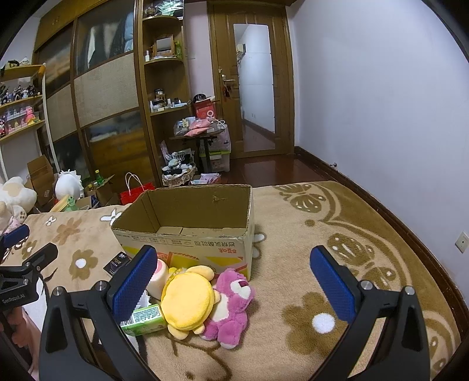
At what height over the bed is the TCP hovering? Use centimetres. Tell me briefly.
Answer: The drop is 17.8 centimetres.
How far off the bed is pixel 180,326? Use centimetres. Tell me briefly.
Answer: It's 4.6 centimetres up.
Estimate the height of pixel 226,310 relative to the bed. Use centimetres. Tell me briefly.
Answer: It's 3.9 centimetres up.
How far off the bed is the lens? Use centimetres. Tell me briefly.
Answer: It's 27.6 centimetres up.
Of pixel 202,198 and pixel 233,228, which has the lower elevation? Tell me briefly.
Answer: Pixel 233,228 is lower.
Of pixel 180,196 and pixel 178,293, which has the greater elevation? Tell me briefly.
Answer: It's pixel 180,196.
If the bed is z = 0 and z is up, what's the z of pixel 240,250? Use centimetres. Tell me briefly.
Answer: Its height is 8.4 centimetres.
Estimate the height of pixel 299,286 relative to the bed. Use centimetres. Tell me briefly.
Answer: Its height is 0.0 centimetres.
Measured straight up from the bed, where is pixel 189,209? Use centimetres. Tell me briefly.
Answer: Its height is 5.3 centimetres.
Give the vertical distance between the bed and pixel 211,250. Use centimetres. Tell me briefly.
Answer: It's 8.3 centimetres up.
